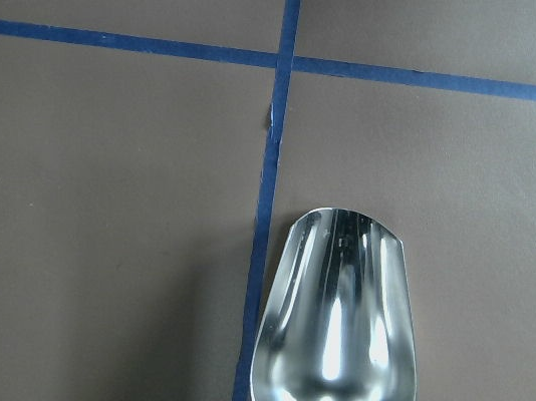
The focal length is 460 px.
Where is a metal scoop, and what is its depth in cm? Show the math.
Pixel: (335, 341)
Endpoints: (267, 304), (409, 304)
Apparent size = 409 - 267 = 142 px
Real size ≈ 9.1 cm
Depth = focal length · real size / apparent size = 460 · 9.1 / 142 = 29.5 cm
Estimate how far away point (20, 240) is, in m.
0.316
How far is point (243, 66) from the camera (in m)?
0.311
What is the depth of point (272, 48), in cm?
31.0
